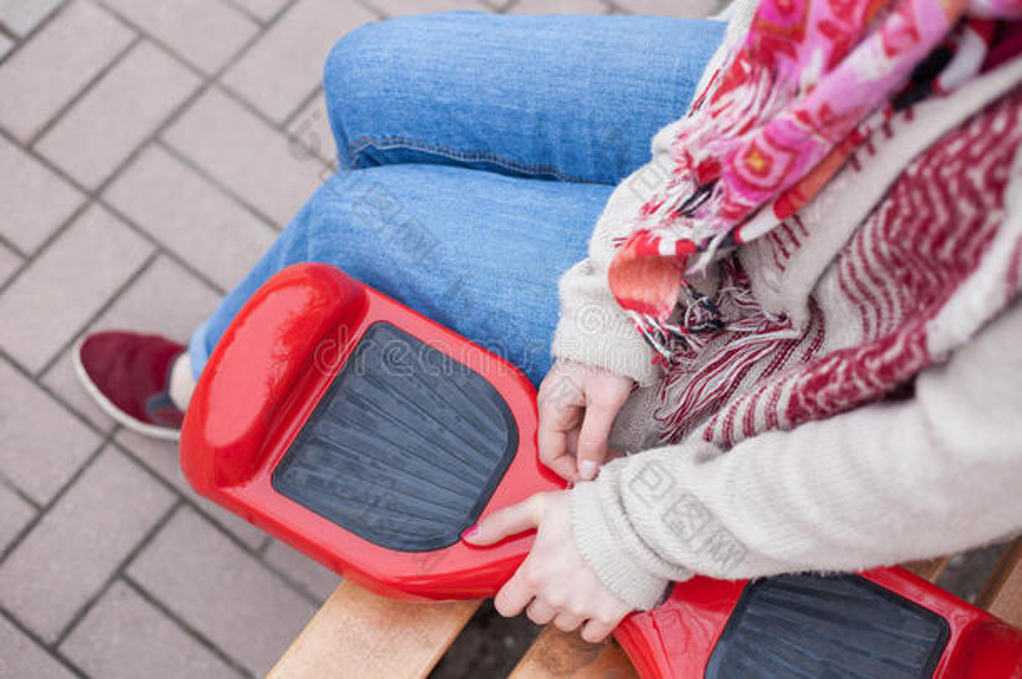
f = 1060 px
Question: Looking at this photo, what's the depth of the black rubber foot pad at (401, 445)? Give it in millimeters.
Answer: 773

Question: I wonder if the knit cuff at (610, 550) is further away from the camera than the blue jeans. Return a boolean.
Answer: false

Question: Which is the far one, the sweater sleeve at (597, 304) or the maroon sneaker?
Answer: maroon sneaker

Question: Distance between the maroon sneaker at (131, 379) and the black rubber foot pad at (401, 445) please
Give it in millimeters.
Answer: 502

Question: Roughly how far is the blue jeans at (481, 163) from the sweater sleeve at (597, 304) in the actual scene? Give it in millimeters.
Answer: 222

